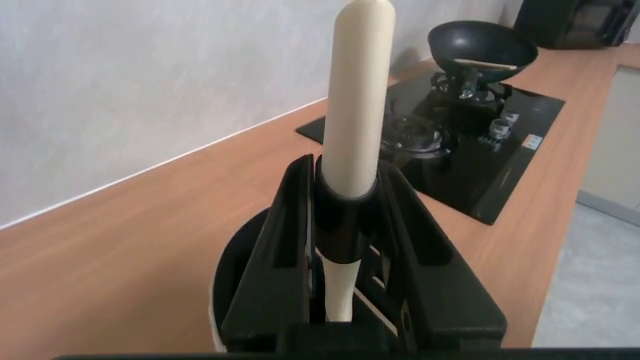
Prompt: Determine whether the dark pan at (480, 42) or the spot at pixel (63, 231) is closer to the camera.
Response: The spot at pixel (63, 231).

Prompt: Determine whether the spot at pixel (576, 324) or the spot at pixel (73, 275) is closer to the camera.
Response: The spot at pixel (73, 275).

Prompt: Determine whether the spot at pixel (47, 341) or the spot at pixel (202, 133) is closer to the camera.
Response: The spot at pixel (47, 341).

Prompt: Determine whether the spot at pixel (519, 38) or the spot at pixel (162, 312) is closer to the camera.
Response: The spot at pixel (162, 312).

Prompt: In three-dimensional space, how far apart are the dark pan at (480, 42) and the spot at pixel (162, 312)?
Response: 1025 millimeters.

